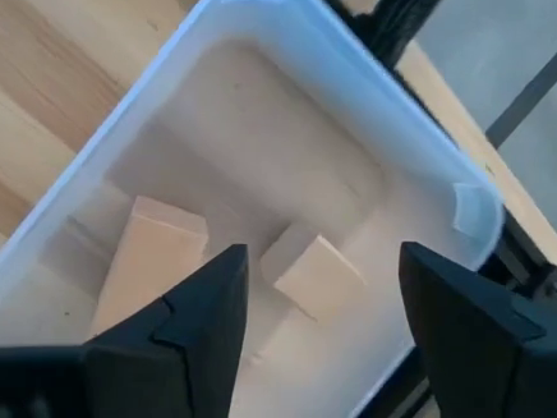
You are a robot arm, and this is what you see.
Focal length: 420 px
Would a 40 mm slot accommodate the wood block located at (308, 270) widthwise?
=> Yes.
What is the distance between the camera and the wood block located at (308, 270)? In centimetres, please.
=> 17.5 cm from the camera.
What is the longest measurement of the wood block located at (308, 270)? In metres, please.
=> I'd guess 0.042 m.
